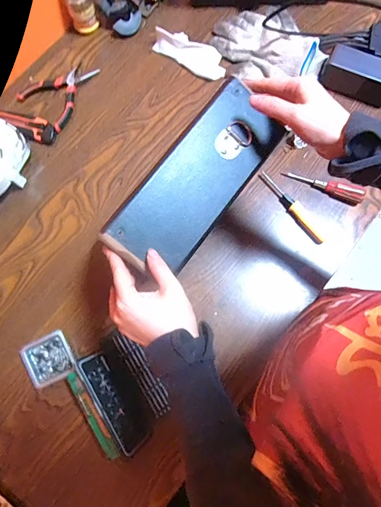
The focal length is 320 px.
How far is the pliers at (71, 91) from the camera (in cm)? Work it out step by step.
Opposite edges: (100, 70), (52, 127)
Physical size across the view ≈ 13.8 cm
Size in the image = √((100 - 52)² + (127 - 70)²) = 75 px
Distance from the camera = focal length · physical size / size in the image = 320 · 13.8 / 75 = 58.9 cm
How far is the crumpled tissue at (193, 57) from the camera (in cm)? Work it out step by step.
Opposite edges: (156, 38), (225, 71)
Physical size across the view ≈ 14.3 cm
Size in the image = √((225 - 156)² + (71 - 38)²) = 76 px
Distance from the camera = focal length · physical size / size in the image = 320 · 14.3 / 76 = 60.2 cm
